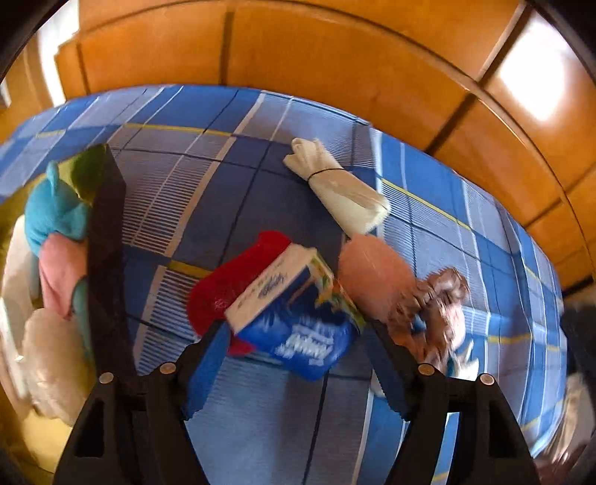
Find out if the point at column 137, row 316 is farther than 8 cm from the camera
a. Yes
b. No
a.

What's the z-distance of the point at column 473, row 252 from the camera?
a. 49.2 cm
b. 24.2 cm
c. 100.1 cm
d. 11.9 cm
b.

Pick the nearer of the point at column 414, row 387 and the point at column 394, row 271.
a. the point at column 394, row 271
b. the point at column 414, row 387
b.

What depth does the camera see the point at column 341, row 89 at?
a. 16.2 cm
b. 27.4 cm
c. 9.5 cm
b.

